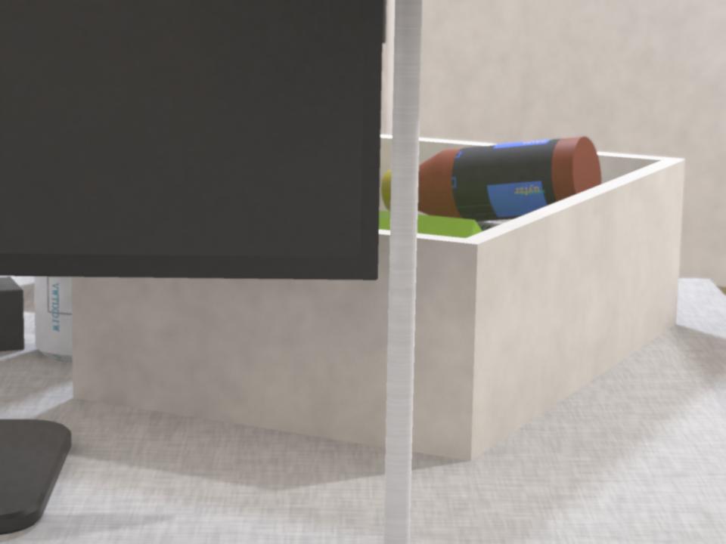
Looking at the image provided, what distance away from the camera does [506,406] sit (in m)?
1.062

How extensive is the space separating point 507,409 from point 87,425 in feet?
0.787

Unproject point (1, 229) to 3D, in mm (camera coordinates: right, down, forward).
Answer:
(-181, -21, 941)

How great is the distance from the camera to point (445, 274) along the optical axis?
100.9cm

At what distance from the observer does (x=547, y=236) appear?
1093 mm

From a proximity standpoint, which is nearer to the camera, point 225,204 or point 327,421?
point 225,204

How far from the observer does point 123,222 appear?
942 mm

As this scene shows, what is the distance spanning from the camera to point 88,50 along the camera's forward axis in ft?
3.032

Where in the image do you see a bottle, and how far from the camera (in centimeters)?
(503, 178), 125.8 centimeters

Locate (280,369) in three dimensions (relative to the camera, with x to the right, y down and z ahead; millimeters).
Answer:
(-47, 55, 1065)

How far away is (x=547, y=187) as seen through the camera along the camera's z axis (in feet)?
4.082

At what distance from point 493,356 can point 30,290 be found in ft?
1.679

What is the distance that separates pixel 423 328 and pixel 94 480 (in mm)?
194

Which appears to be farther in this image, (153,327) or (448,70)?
(448,70)

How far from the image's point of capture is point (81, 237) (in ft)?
3.093

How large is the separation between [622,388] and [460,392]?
19.4 cm

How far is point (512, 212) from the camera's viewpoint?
1.268 m

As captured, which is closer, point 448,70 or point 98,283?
point 98,283
